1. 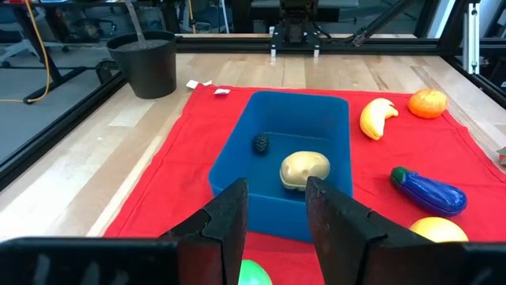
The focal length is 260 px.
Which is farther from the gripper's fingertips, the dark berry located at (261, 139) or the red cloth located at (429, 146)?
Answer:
red cloth
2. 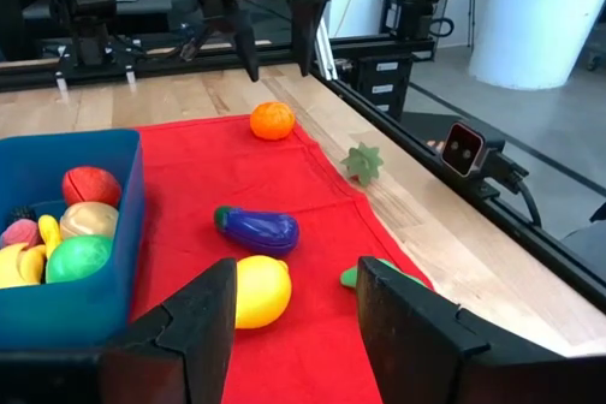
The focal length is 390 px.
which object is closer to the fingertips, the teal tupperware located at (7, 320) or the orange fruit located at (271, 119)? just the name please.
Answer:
teal tupperware
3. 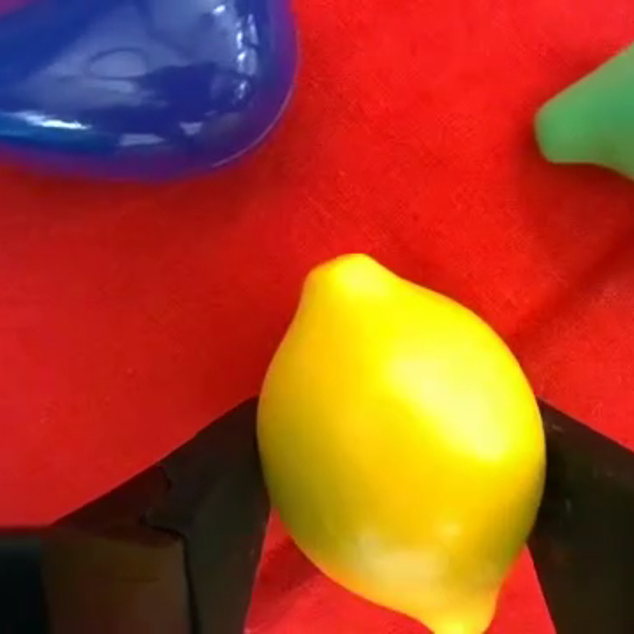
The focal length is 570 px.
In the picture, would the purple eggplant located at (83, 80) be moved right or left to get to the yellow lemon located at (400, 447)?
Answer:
right
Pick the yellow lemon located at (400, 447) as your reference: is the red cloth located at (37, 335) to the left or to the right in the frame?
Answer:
left
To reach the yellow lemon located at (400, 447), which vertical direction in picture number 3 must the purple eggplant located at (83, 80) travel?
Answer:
down
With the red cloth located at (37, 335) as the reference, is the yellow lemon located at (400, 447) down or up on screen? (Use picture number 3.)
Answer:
down
